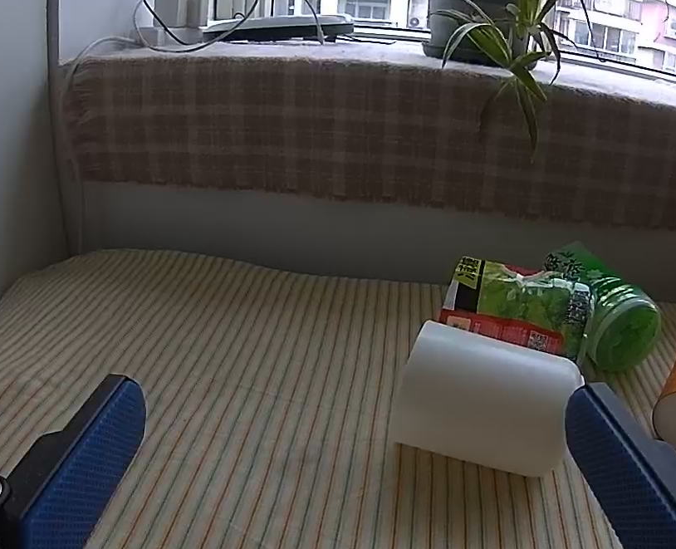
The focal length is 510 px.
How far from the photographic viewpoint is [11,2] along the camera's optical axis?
368 mm

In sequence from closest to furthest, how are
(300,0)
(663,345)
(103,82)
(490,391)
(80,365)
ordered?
(490,391)
(80,365)
(663,345)
(103,82)
(300,0)

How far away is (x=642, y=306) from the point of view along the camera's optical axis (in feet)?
1.086

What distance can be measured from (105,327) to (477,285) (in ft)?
0.921

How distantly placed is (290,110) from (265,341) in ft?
0.715

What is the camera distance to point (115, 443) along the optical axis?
93 millimetres

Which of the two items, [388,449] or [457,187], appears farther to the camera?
[457,187]

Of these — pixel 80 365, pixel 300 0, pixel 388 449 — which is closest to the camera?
pixel 388 449

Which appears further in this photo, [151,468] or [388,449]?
[388,449]

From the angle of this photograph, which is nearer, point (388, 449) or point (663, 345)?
point (388, 449)

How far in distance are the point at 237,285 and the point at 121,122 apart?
0.212 m

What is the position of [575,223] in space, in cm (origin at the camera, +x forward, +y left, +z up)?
(47.6, -24.0, 4.9)

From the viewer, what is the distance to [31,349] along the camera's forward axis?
338 mm

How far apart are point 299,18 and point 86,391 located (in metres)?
0.588

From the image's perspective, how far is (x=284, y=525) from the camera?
24.0 cm

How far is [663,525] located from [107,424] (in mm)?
100

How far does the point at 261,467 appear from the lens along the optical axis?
0.275 metres

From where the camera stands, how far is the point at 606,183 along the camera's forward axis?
17.80 inches

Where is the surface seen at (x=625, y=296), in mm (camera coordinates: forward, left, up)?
(339, -214, -19)

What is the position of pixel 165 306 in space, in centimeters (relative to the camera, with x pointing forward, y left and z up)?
(41.1, 14.4, -2.7)

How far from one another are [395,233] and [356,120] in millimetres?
119

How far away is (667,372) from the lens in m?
0.354

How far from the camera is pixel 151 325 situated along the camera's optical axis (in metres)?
0.383
